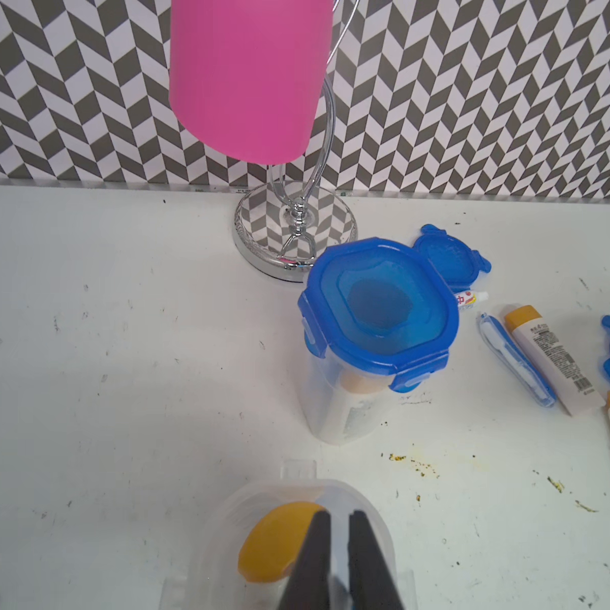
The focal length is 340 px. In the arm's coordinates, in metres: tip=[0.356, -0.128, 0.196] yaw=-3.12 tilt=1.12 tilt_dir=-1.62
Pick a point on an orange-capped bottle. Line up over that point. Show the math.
Orange-capped bottle: pixel (277, 544)
Spot straight below the gripper: (286, 569)
Offset right in the image ≈ -0.012 m
Offset up in the image ≈ -0.002 m
Image right, in the arm's axes = (cos(yaw), sin(yaw)) = (cos(-3.12), sin(-3.12)) = (-1.000, -0.022)
Image up, in the arm's axes = (-sin(yaw), cos(yaw)) = (0.022, -1.000)
Move = offset right × image right + offset up × image up = -0.012 × (-1.000, -0.022) + (-0.002) × (0.022, -1.000) = (0.012, 0.002) m
Target = tip + move = (0.356, -0.128) + (0.012, 0.002) = (0.368, -0.126) m
Length of the move = √(0.012² + 0.002²) = 0.012 m
Lined up to begin with (within 0.02 m)? 0.012 < 0.02, so yes
